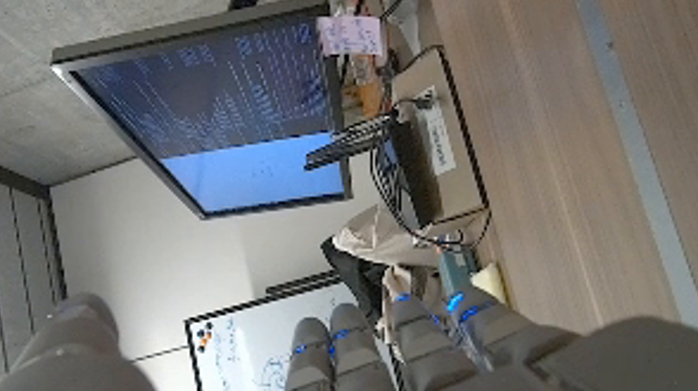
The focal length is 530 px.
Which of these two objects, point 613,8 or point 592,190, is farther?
point 592,190

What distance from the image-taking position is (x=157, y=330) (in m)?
2.244

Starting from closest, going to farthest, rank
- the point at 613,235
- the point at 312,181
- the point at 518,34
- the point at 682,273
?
the point at 682,273
the point at 613,235
the point at 518,34
the point at 312,181

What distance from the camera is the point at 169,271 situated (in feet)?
7.572

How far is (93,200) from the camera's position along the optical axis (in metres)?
2.417

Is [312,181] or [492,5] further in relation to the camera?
[312,181]

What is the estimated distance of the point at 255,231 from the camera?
233.6cm

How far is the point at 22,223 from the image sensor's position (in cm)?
222.5

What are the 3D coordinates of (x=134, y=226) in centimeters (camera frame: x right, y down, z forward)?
(-102.7, 13.4, 237.3)

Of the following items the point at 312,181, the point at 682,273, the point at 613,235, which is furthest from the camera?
the point at 312,181

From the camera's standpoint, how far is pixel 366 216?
4.671 ft

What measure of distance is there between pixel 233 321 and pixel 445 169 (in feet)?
4.271

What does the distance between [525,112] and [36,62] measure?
69.68 inches

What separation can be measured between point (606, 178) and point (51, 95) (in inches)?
79.56

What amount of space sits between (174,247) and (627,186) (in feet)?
7.378

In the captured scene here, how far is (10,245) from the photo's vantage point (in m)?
2.120

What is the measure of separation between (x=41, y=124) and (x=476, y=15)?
2.002 meters

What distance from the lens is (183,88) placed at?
786 millimetres

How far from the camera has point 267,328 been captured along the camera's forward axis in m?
1.781

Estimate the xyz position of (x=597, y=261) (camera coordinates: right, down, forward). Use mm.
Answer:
(157, 43, 371)

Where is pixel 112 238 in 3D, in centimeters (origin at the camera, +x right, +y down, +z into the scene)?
(-113.5, 18.6, 236.7)

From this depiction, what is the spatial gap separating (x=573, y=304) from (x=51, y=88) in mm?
1948

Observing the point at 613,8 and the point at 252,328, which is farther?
the point at 252,328
